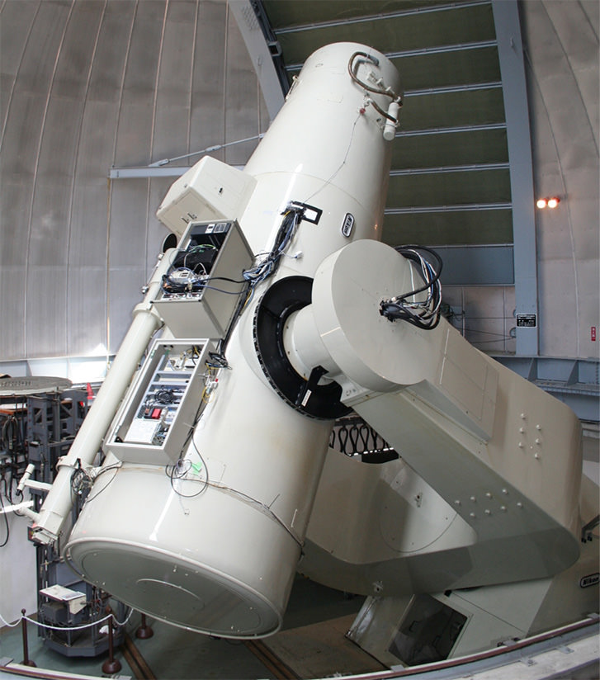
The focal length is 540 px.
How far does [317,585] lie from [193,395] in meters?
4.80

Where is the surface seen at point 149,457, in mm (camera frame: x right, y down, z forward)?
(-873, 683, 3121)

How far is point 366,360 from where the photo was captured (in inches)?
112

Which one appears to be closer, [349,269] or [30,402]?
[349,269]

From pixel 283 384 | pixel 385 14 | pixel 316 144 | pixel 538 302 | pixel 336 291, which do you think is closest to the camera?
pixel 336 291

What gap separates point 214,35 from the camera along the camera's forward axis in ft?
35.4

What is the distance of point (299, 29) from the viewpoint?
8195 mm

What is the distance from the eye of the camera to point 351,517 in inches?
193

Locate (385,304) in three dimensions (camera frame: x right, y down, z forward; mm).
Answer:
(490, -205, 3068)

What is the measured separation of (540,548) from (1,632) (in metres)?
5.64

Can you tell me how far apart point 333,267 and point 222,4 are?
10.1 metres

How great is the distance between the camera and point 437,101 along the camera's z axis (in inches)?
342

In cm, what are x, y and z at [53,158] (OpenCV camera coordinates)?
(-498, -365, 1084)

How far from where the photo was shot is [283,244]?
3744 mm

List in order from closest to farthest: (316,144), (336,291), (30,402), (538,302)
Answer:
(336,291) → (316,144) → (30,402) → (538,302)

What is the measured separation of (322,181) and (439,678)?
325 centimetres

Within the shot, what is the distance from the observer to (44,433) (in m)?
6.02

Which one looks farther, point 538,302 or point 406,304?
point 538,302

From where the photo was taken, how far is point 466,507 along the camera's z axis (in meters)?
3.70

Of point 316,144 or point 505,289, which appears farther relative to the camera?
point 505,289

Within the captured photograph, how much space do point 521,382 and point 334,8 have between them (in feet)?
21.9

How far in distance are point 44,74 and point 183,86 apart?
8.59ft

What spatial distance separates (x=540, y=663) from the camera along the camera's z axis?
271cm
